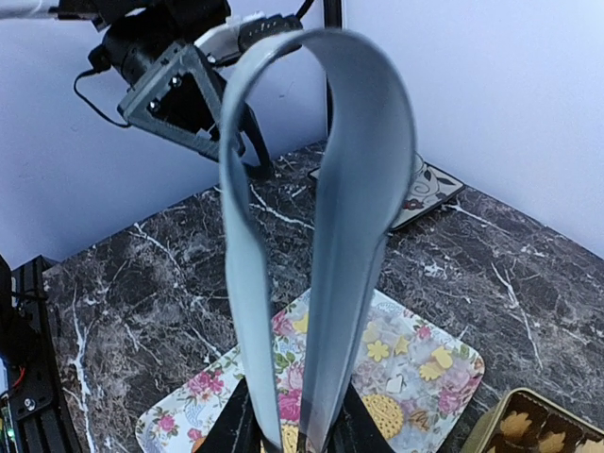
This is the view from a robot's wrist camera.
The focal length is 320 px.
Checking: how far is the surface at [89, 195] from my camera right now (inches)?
18.9
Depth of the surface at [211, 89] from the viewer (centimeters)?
18.3
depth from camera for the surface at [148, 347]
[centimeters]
32.7
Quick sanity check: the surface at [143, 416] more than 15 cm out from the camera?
Yes.
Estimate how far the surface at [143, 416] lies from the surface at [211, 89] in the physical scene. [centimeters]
28.6
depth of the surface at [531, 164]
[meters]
0.455
